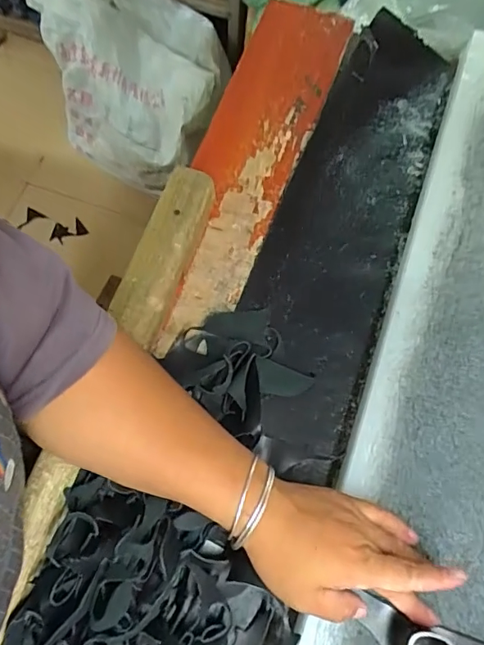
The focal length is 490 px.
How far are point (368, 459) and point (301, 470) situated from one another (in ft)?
0.198

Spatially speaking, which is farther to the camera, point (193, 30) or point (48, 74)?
point (48, 74)

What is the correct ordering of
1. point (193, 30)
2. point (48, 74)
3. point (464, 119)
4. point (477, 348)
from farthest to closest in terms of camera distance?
1. point (48, 74)
2. point (193, 30)
3. point (464, 119)
4. point (477, 348)

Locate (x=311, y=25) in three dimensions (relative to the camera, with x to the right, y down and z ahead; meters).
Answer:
(0.079, -0.338, 0.578)

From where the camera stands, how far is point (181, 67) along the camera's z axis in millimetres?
1281

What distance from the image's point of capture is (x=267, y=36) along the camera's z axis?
59.2cm

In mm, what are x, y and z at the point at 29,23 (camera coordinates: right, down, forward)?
(-636, -892, 1504)

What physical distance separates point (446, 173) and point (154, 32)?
1.127 metres

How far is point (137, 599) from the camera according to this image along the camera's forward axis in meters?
0.353

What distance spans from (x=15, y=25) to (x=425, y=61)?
1428 mm

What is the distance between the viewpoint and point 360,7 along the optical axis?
0.770 m

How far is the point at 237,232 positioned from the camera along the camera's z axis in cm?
50.0

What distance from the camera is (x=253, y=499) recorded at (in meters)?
0.332

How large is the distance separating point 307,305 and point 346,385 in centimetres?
8.7

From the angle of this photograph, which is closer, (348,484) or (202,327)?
(348,484)

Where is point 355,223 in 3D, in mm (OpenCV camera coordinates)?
(121, -104, 527)

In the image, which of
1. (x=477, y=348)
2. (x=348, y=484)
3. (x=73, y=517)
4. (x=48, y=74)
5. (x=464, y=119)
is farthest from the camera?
(x=48, y=74)

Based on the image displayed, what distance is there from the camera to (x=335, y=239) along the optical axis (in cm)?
51.9

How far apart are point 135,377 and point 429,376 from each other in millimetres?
258

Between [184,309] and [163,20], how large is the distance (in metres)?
1.166

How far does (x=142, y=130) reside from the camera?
134.3 centimetres

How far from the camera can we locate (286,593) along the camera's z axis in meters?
0.329

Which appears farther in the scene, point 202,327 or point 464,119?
point 464,119
